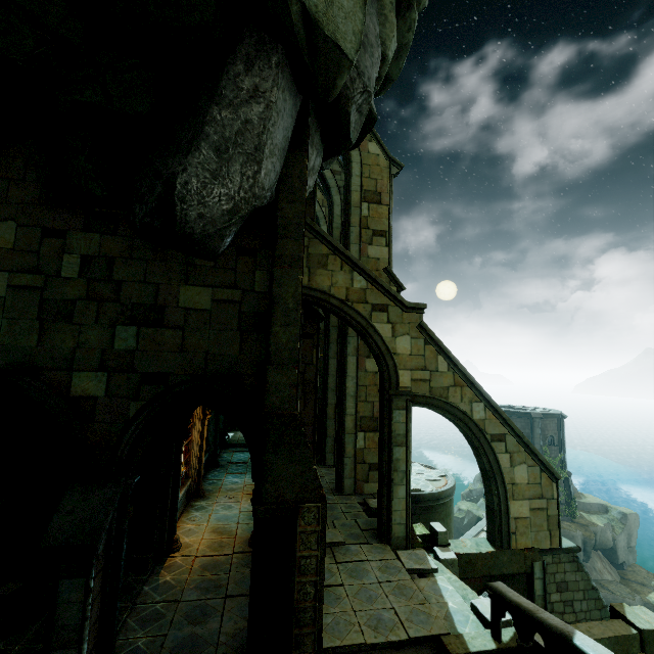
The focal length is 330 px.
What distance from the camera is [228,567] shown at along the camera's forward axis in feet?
28.5

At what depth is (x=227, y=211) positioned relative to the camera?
553 cm

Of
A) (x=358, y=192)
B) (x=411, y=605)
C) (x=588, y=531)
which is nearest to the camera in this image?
(x=411, y=605)

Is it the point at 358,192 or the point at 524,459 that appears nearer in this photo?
the point at 524,459

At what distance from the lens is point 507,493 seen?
10.9m

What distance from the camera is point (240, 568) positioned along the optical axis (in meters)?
8.61

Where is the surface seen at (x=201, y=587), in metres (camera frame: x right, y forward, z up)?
(-3.00, 7.84, -6.24)

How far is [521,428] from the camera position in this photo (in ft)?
108

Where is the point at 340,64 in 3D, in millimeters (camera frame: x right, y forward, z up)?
(252, 5965, 4781)

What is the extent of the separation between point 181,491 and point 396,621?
8103mm

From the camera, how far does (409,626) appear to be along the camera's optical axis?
6730 mm

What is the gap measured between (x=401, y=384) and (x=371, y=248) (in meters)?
7.48

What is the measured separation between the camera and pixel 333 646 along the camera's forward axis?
620 cm

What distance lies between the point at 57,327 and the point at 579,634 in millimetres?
9544

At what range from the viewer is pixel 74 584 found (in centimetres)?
478

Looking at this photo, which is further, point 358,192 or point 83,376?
point 358,192

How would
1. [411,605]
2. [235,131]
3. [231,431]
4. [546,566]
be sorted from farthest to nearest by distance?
[231,431] > [546,566] > [411,605] > [235,131]

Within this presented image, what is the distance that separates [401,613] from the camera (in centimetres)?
709

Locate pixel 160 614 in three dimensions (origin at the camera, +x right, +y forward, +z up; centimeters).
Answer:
(-352, 694, -610)

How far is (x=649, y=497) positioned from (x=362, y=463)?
3406 inches

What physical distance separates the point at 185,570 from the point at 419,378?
8.45m

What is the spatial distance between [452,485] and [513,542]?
17.1 ft

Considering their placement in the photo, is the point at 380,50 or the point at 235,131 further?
the point at 380,50
